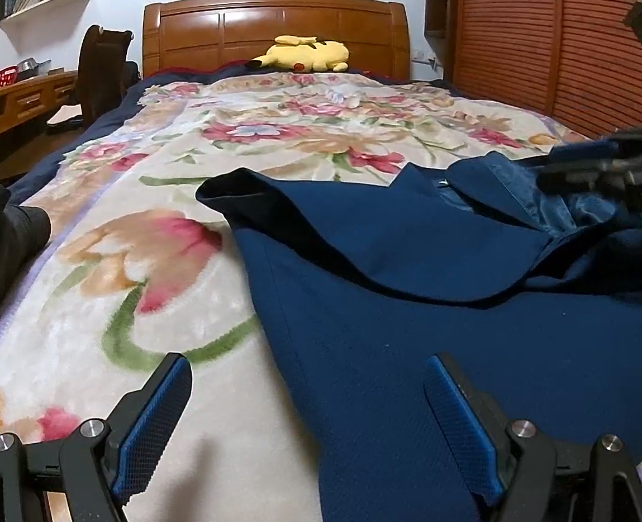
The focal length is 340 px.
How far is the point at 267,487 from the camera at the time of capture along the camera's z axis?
0.110m

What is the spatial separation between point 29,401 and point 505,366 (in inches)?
9.91

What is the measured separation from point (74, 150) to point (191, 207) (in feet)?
1.647

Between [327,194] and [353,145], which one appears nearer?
[327,194]

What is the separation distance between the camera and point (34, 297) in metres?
0.196

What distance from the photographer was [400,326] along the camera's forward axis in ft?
0.583

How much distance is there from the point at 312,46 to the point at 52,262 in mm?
1582

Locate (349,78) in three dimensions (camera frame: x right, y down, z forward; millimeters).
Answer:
(132, -809, 1378)

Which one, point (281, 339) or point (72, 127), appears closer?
point (281, 339)

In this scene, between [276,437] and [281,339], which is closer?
[276,437]

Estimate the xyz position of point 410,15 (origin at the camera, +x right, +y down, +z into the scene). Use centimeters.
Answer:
(55.0, -146.0, 163.0)

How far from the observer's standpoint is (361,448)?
11.1 cm

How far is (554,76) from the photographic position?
0.882m

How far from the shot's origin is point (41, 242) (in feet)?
0.812

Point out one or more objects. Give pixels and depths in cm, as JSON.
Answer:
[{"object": "dark navy blue jacket", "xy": [456, 297], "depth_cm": 19.5}, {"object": "yellow plush toy", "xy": [302, 55], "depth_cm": 139.3}, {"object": "brown wooden headboard", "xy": [277, 25], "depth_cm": 145.9}]

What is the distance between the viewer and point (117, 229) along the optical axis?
0.281 m

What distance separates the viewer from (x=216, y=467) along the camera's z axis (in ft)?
0.380

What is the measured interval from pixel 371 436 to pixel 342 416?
14 mm
